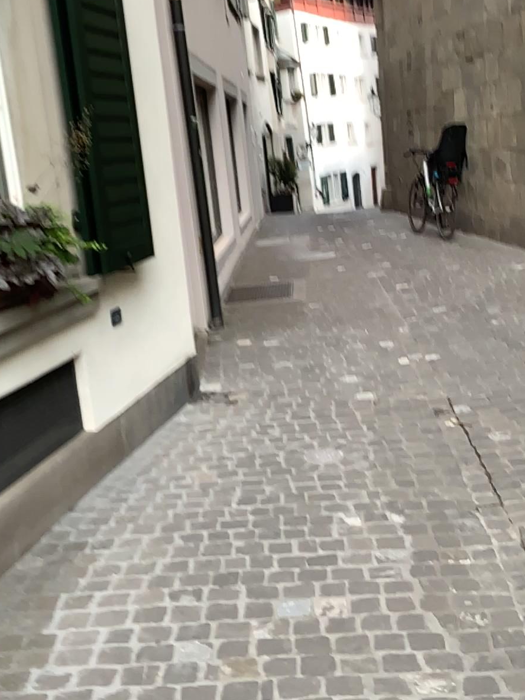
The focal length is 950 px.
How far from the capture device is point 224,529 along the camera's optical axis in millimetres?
3604

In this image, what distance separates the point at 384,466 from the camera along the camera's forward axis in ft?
13.5

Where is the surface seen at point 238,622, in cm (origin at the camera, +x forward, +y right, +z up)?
(293, -7, -82)

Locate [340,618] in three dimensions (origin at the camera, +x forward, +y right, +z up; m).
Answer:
(2.92, 0.24, -0.81)

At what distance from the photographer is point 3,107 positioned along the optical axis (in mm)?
3440

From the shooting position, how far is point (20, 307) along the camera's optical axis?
3393mm

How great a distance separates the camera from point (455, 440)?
14.3ft

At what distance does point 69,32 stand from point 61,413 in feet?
5.29

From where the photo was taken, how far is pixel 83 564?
338cm

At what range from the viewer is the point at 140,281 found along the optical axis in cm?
481

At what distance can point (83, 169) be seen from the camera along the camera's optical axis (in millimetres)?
4059

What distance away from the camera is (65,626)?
2.98 m

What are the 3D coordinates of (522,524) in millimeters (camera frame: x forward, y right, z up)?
(3440, 942, -634)
